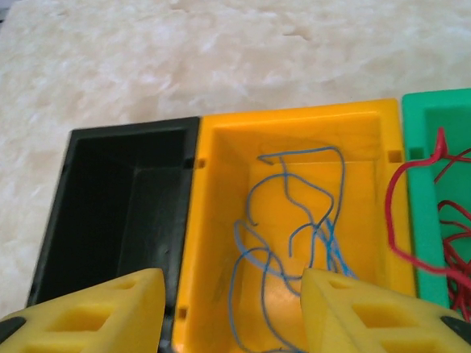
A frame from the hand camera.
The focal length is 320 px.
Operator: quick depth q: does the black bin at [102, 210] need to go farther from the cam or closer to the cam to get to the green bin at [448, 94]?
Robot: Closer.
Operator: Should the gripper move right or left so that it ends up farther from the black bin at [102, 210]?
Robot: Right.
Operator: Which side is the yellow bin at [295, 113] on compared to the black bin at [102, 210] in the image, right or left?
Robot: Right.
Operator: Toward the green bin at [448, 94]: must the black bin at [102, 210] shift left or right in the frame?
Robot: Right.
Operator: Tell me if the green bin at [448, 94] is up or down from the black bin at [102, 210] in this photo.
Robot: Up.
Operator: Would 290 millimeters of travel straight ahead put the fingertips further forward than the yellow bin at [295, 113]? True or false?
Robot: True.
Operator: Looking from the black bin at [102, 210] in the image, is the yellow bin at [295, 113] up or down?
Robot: Up.
